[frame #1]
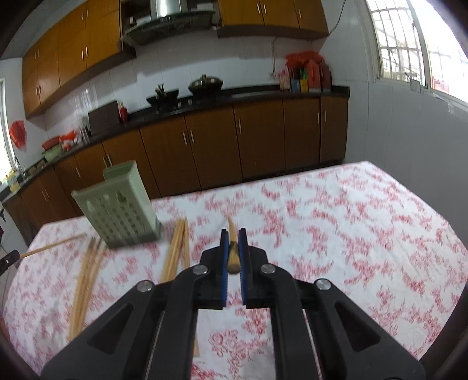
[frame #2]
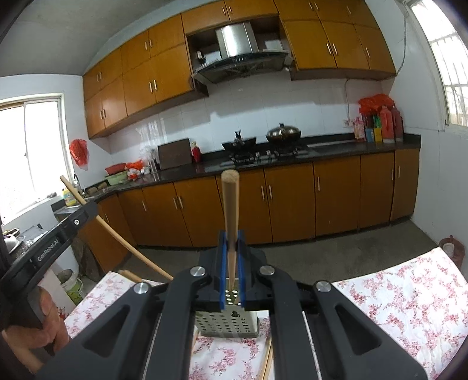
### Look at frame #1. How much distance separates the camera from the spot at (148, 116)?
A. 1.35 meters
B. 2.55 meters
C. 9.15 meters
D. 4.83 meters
A.

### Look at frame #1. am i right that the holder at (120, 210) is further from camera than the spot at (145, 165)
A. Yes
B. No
B.

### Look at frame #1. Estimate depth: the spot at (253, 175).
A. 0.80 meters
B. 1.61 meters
B.

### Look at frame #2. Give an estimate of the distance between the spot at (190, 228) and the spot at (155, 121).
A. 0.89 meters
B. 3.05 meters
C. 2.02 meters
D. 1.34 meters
D.

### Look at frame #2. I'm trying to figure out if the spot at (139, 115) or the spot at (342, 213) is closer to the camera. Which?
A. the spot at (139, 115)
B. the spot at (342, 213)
B.

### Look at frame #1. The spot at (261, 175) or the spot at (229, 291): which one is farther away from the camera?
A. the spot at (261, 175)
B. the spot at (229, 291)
A.

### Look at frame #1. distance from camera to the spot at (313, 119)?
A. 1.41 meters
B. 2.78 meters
A.

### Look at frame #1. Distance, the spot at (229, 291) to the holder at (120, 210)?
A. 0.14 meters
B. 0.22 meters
B.

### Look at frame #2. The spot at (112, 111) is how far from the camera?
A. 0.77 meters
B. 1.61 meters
B.

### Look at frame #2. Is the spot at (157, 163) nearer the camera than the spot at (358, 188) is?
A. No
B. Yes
A.

